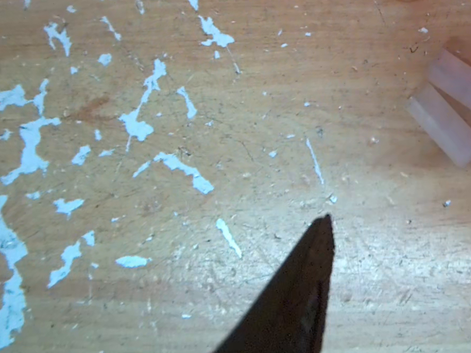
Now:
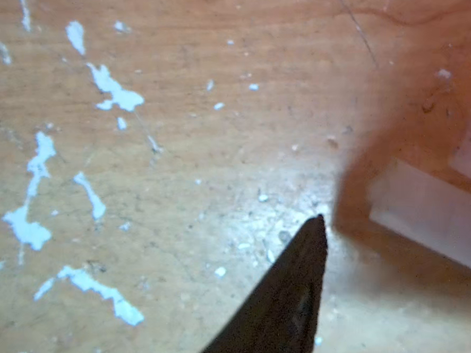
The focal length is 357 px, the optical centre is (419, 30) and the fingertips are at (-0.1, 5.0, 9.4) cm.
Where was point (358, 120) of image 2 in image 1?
[371, 56]
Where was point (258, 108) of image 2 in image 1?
[309, 47]
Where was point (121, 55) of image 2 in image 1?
[222, 11]
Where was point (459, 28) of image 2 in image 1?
[433, 4]
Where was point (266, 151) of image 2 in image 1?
[312, 74]
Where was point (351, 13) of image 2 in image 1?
out of view
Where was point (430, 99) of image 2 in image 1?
[415, 45]
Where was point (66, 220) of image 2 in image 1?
[167, 119]
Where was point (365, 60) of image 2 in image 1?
[378, 21]
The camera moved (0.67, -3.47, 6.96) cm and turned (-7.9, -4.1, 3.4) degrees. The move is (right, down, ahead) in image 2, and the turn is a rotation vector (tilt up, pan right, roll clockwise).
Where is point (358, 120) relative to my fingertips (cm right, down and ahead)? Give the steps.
In image 1: (371, 56)
Lens distortion: small
Corrected for the turn = (371, 56) rotated by (7.9, 4.1, -3.4) degrees = (397, 9)
Parallax in y = 9 − 120 = -111 px
Pixels from centre = 9 − 30 = -21 px
Depth = (focal length × move down − pixels from centre × move ahead) / parallax = (357 × (-3.47) − (-21) × 6.96) / (-111) = (-1238.79 − (-146.16)) / (-111) = -1092.63 / (-111) = 9.8 cm
Right of the camera ≈ -1.7 cm
Down from the camera ≈ 2.3 cm
Offset = (right, down, depth) − fingertips = (-1.7, 2.3, 9.8) − (-0.1, 5.0, 9.4) = (-1.6, -2.7, 0.4) cm
Would closing now pinch that exact spot? no
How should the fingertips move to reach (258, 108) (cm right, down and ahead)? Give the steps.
In image 1: (309, 47)
Lens distortion: small
Corrected for the turn = (309, 47) rotated by (7.9, 4.1, -3.4) degrees = (336, 3)
Parallax in y = 3 − 108 = -105 px
Pixels from centre = 3 − 30 = -27 px
Depth = (focal length × move down − pixels from centre × move ahead) / parallax = (357 × (-3.47) − (-27) × 6.96) / (-105) = (-1238.79 − (-187.92)) / (-105) = -1050.87 / (-105) = 10.0 cm
Right of the camera ≈ -4.5 cm
Down from the camera ≈ 2.0 cm
Offset = (right, down, depth) − fingertips = (-4.5, 2.0, 10.0) − (-0.1, 5.0, 9.4) = (-4.4, -3.0, 0.6) cm
Would closing now pinch that exact spot? no
